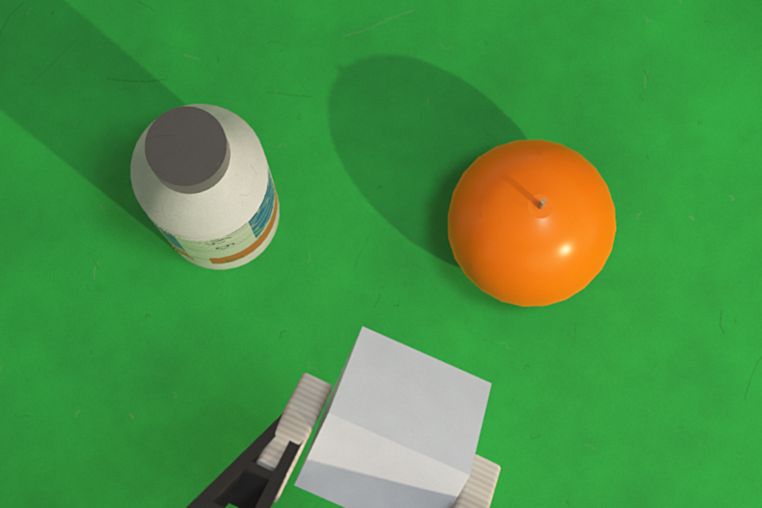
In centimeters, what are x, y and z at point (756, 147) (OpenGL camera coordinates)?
(17.0, 4.8, -61.1)

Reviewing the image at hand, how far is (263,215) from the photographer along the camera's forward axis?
0.553 metres

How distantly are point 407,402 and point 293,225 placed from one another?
0.808 ft

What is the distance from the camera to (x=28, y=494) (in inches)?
22.89

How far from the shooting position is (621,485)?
1.914 feet

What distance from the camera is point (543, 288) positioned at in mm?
549

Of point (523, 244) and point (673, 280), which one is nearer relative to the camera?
point (523, 244)

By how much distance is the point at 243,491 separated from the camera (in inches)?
13.43

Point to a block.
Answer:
[395, 429]

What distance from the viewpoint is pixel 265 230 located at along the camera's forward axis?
1.885ft

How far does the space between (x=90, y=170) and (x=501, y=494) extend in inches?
9.15

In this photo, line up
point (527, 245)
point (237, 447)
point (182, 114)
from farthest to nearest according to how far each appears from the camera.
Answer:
point (237, 447) > point (527, 245) > point (182, 114)

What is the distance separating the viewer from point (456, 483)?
0.356 m

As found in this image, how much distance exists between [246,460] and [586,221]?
0.243 m

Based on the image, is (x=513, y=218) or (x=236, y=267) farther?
(x=236, y=267)

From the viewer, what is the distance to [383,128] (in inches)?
24.06

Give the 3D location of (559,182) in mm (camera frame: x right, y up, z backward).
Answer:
(72, 29, -542)

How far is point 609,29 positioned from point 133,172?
23.4cm
